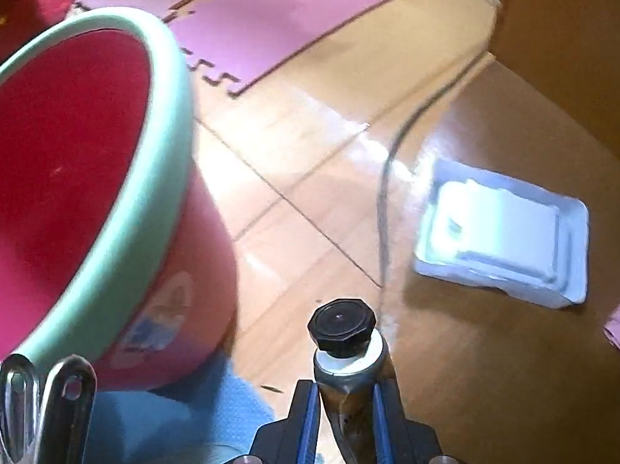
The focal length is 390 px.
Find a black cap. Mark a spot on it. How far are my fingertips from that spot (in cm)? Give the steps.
Where the fingertips would meet: pixel (351, 396), depth ≈ 12.9 cm
Black cap: pixel (342, 325), depth ≈ 11.0 cm
Ahead = object depth - fingertip depth = 11.0 - 12.9 = -1.9 cm
Right of the fingertips ≈ -0.3 cm
Down from the fingertips ≈ -2.6 cm
Distance = √(ahead² + right² + down²) = √((-1.9)² + (-0.3)² + (-2.6)²) = 3.2 cm
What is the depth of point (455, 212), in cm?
24.0
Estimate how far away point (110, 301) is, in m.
0.13
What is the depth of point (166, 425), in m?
0.35
